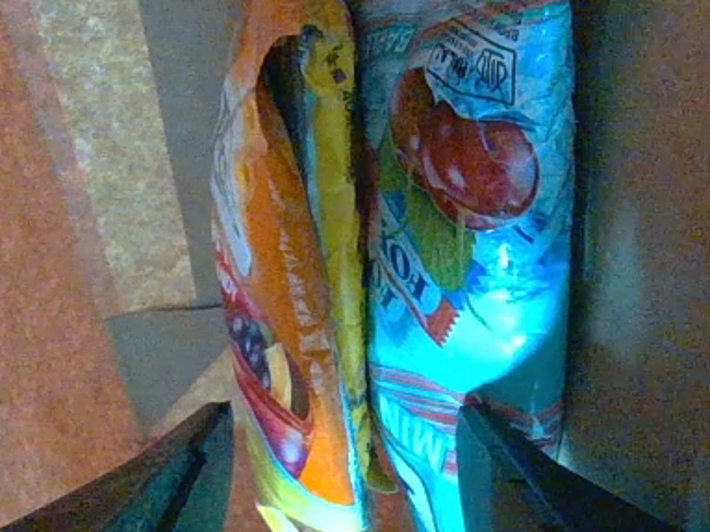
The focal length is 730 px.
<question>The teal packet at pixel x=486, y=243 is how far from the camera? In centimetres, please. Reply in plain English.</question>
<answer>The teal packet at pixel x=486, y=243 lies at roughly 11.2 centimetres from the camera.</answer>
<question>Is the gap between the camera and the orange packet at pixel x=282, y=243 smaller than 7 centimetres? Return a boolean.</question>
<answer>false</answer>
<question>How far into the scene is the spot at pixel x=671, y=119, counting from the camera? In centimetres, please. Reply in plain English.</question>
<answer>The estimated depth of the spot at pixel x=671, y=119 from the camera is 8.9 centimetres.</answer>
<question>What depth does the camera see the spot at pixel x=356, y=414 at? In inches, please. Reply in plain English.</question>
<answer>From the lens, the spot at pixel x=356, y=414 is about 6.0 inches away.</answer>
